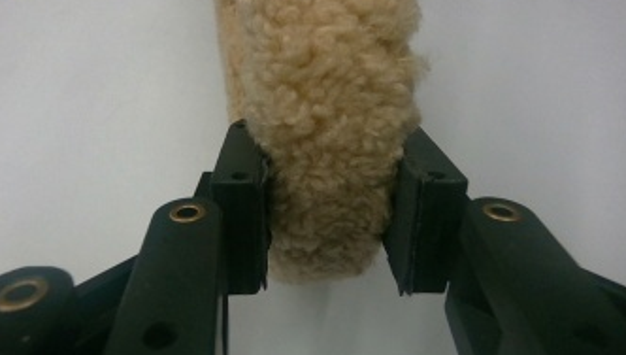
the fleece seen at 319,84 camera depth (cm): 9
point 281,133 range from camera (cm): 9
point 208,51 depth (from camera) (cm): 24
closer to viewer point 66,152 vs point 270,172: point 270,172
